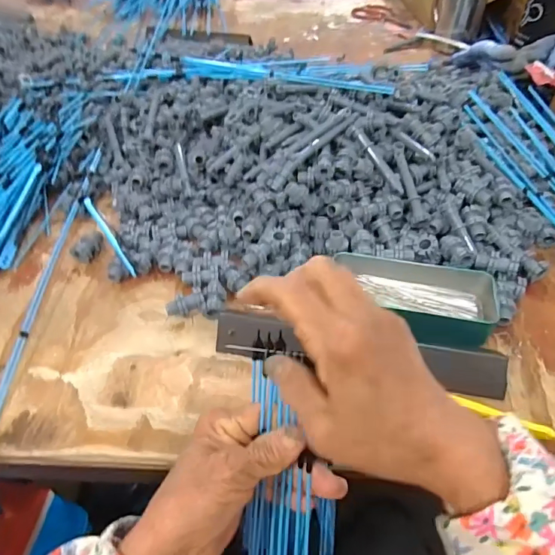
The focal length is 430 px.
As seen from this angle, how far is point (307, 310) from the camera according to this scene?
0.216 m

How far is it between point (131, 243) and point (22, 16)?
0.920m

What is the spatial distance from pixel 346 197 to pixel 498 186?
0.180 m

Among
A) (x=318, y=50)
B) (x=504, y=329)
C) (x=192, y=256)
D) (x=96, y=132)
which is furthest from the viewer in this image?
(x=318, y=50)

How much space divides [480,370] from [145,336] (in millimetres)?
306

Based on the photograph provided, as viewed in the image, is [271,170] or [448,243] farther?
[271,170]

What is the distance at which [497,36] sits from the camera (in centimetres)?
93.8

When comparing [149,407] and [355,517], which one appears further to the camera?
[355,517]

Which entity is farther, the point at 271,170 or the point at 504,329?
the point at 271,170

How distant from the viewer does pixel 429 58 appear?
2.841 feet

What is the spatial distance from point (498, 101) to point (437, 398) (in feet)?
1.832

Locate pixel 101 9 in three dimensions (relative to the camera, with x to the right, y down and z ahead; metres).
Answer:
(-0.433, -0.658, 1.065)

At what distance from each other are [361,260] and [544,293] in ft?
0.625

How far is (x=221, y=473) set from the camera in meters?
0.257

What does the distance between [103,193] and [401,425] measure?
0.495 meters

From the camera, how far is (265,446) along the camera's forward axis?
0.271 metres

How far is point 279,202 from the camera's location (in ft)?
1.589

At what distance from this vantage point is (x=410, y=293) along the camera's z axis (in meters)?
0.446

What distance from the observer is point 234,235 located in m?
0.477

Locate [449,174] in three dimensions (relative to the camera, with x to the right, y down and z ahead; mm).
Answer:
(200, -120, 504)

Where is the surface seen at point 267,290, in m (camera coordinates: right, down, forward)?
(-0.005, 0.007, 0.233)

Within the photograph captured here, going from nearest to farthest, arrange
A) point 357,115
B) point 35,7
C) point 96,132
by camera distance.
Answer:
point 357,115
point 96,132
point 35,7

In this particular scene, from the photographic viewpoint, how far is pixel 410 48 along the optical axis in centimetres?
88.4
